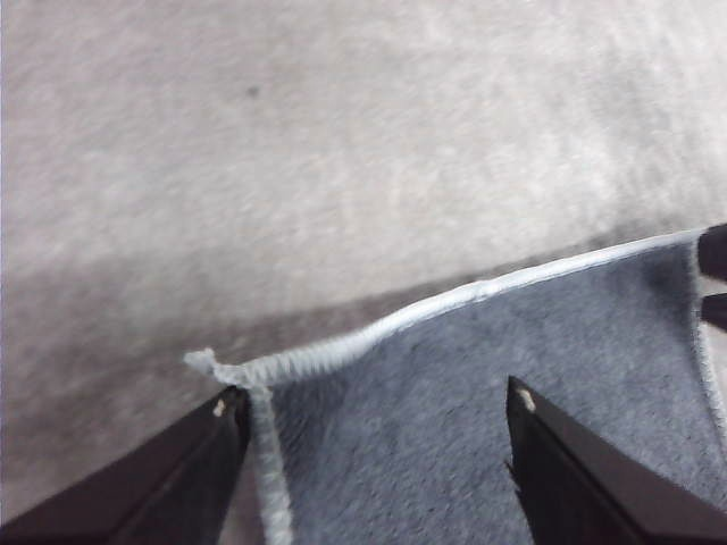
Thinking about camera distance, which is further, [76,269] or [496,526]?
[496,526]

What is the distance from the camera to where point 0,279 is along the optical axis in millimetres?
114

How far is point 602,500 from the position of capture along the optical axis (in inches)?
3.11

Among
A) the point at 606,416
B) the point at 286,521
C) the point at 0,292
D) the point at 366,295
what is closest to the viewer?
the point at 0,292

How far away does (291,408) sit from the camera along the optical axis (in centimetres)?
13.9

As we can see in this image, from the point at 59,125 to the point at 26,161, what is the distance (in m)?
0.01

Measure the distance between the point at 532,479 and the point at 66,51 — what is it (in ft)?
0.49

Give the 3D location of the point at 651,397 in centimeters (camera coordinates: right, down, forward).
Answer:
(12.3, 5.7, 23.4)

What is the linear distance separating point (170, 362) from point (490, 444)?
10.8 centimetres

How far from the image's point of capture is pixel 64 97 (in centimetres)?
12.9

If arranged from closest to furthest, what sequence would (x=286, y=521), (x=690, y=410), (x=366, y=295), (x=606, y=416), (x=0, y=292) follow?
(x=0, y=292), (x=286, y=521), (x=366, y=295), (x=606, y=416), (x=690, y=410)

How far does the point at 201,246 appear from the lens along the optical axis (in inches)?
5.48

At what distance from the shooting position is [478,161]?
0.21 meters

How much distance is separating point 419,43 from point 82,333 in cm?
15.9

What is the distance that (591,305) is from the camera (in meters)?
0.23

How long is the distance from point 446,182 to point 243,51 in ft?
0.28

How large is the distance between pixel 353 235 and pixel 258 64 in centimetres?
6.1

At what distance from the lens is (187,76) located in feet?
0.49

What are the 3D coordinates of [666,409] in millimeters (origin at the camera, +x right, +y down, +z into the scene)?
(132, 63, 239)

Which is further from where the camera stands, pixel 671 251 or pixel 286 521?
pixel 671 251

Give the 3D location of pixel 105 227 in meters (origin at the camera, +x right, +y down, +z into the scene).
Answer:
(-0.067, -0.011, 0.128)

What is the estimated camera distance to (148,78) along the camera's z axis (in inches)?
5.60

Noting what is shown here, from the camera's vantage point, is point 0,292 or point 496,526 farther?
point 496,526
